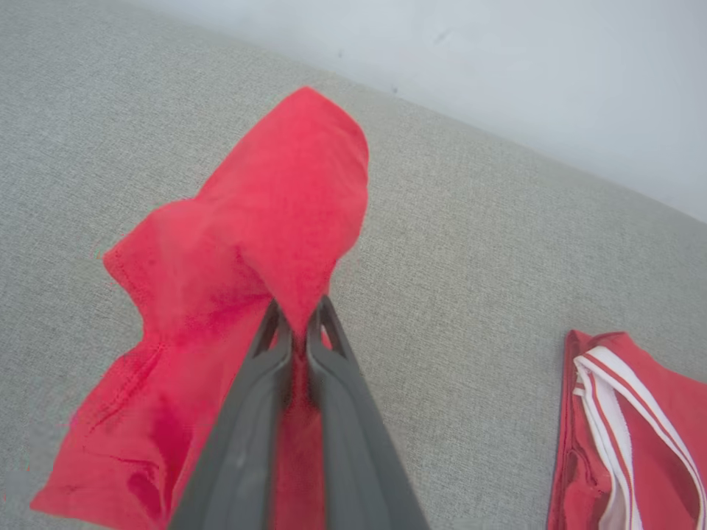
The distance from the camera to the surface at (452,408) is 240 mm.
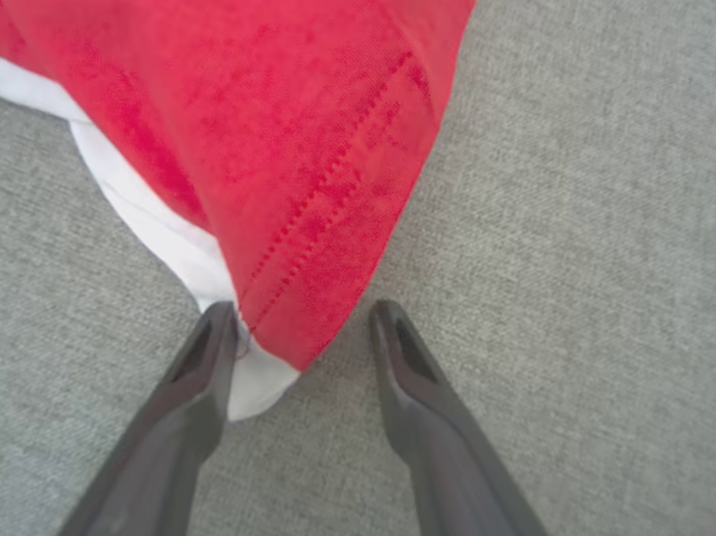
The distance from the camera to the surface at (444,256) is 105 mm.
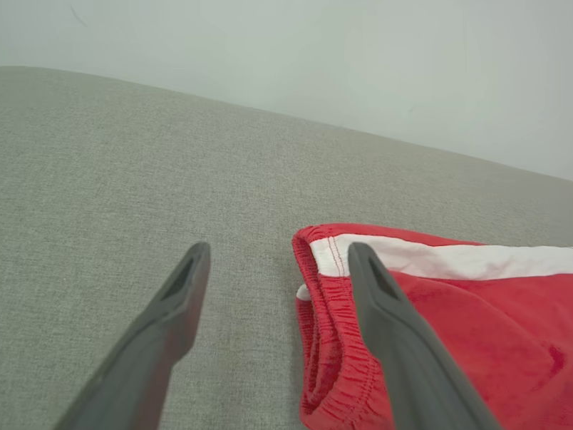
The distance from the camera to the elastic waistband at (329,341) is 178 mm.
